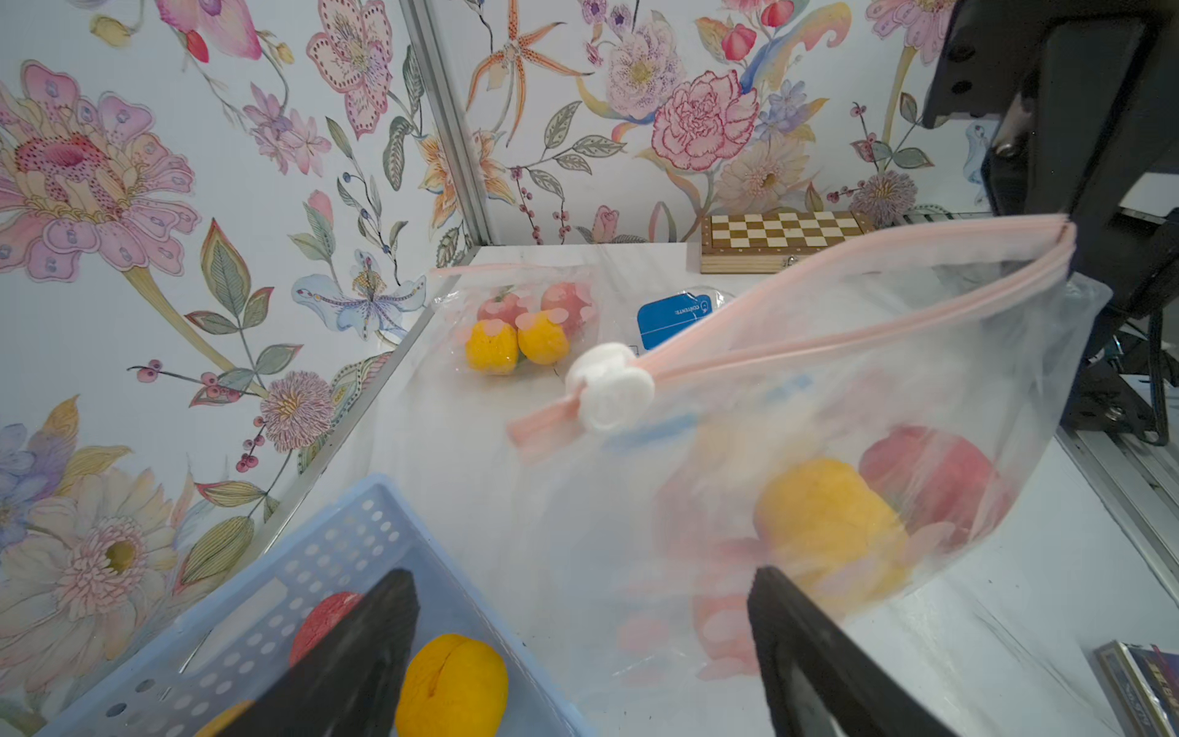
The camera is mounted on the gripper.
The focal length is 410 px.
[request] How wide is the yellow fruit at x=493, y=351 from the gripper's point of view? Round it. Answer in a sentence.
[reply] The estimated width of the yellow fruit at x=493, y=351 is 0.06 metres.
[request] How far apart, point to point, are the yellow fruit at x=493, y=351 and the blue perforated basket at x=161, y=697? Round it. Answer in a sentence.
[reply] As the crow flies, the yellow fruit at x=493, y=351 to the blue perforated basket at x=161, y=697 is 0.34 metres.
